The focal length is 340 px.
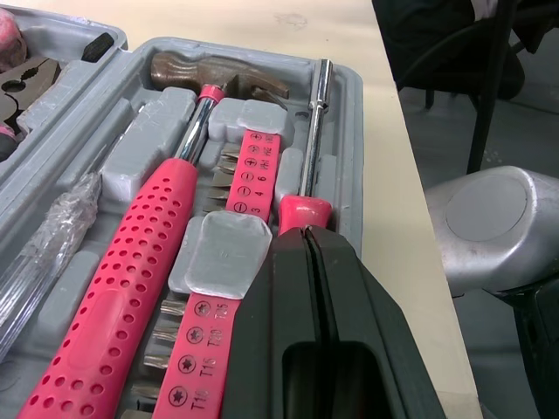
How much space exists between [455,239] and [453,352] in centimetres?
15.8

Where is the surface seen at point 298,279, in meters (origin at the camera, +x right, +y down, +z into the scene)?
(0.004, 0.014, 0.069)

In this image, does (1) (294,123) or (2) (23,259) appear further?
(1) (294,123)

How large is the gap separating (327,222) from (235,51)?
0.388ft

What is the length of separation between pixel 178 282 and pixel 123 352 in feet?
0.080

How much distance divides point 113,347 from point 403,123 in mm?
172

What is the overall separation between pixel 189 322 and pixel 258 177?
60 millimetres

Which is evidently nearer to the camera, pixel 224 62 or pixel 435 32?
pixel 224 62

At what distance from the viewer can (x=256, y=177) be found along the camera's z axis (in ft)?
0.435

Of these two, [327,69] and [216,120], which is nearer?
[216,120]

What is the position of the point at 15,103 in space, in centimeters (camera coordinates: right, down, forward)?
(-11.5, -4.7, 14.7)

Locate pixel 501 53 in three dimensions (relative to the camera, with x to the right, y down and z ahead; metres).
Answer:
(0.461, -0.329, 0.706)

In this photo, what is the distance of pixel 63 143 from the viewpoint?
13.1 cm

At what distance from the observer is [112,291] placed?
0.098 meters

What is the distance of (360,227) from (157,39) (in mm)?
151

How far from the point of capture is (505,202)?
24.0 centimetres

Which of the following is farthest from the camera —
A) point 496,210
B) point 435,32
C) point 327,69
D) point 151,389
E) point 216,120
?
point 435,32

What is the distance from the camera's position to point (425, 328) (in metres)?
0.120

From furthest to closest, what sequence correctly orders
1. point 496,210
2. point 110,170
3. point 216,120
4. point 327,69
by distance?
point 496,210
point 327,69
point 216,120
point 110,170

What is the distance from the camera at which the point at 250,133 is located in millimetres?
149

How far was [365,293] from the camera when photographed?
2.57 inches

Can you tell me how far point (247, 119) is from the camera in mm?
152

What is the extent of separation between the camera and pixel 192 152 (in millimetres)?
143
